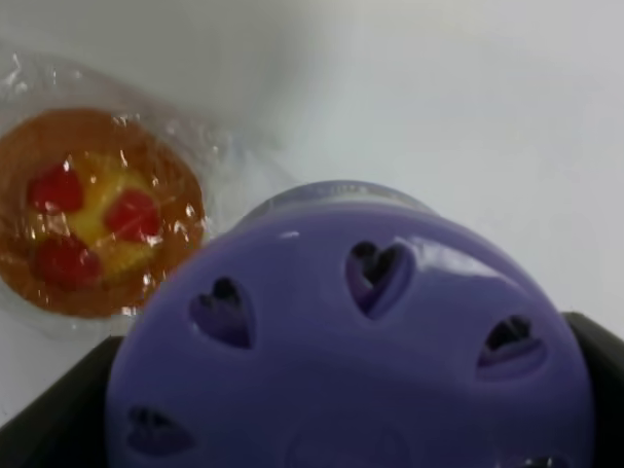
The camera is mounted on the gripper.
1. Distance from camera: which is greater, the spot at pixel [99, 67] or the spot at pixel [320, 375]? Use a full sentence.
Looking at the spot at pixel [99, 67] and the spot at pixel [320, 375], the one further back is the spot at pixel [99, 67].
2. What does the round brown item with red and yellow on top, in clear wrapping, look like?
A small pizza
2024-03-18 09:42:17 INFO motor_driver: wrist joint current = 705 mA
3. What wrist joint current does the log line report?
The log line reports a wrist joint current of 705 mA.
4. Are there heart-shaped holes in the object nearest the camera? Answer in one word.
Yes
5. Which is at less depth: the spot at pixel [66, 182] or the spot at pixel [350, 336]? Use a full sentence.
Measured from the camera, the closer of the spot at pixel [66, 182] and the spot at pixel [350, 336] is the spot at pixel [350, 336].
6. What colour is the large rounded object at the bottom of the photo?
Purple-blue
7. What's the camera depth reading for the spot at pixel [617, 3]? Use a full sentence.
The spot at pixel [617, 3] has a depth from the camera of 0.238 meters.
